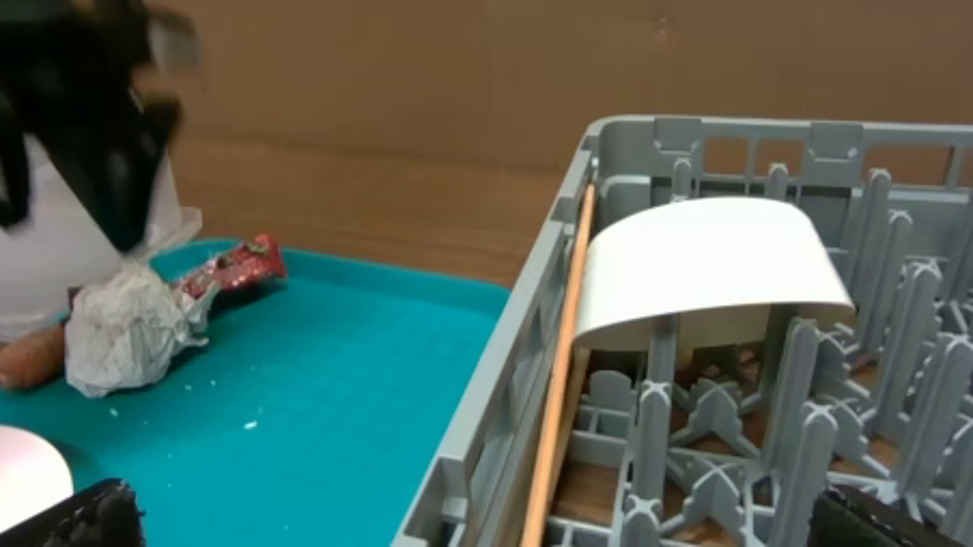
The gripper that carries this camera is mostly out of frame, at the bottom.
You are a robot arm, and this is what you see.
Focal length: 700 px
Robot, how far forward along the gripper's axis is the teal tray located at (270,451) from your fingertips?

20.9 cm

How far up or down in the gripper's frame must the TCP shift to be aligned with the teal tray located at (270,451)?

16.1 cm down

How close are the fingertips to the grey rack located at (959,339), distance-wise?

23.3 cm

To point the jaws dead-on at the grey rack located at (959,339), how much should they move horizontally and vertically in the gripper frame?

17.4 cm right, then 5.6 cm down

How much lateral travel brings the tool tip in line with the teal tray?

10.3 cm left

